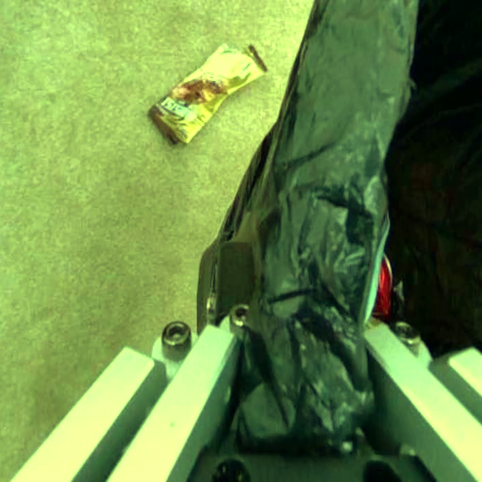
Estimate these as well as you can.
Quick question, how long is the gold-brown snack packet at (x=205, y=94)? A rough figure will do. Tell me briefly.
Somewhere around 20 centimeters.

